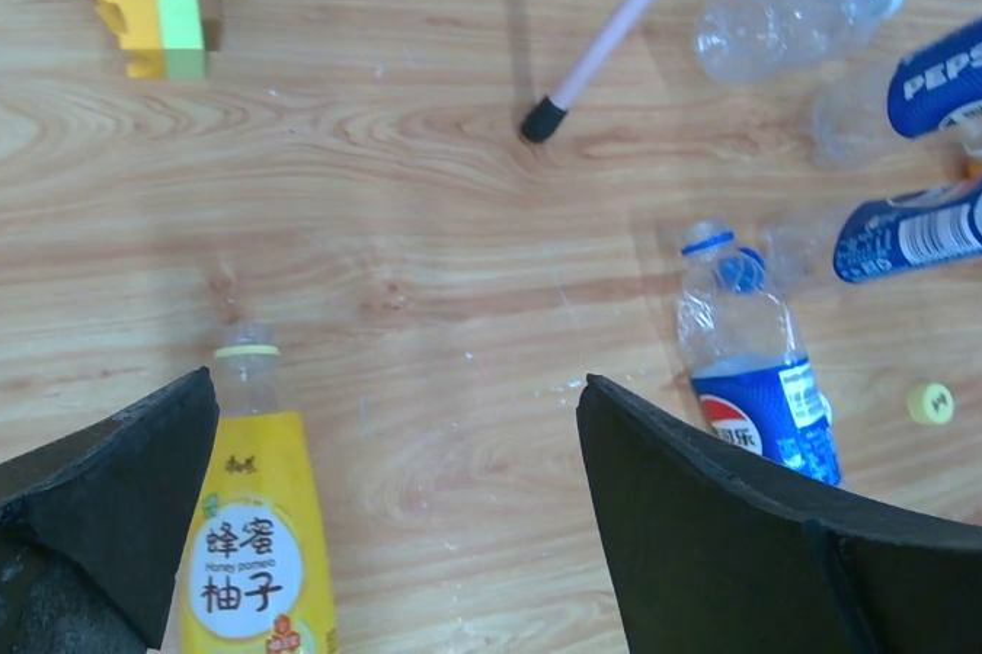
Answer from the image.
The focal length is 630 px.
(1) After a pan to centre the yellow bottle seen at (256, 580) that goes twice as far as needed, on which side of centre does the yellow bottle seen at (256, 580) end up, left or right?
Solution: Right.
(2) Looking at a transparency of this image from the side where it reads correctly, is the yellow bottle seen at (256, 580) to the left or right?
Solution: Left.
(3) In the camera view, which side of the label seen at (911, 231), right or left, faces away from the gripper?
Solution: Right.
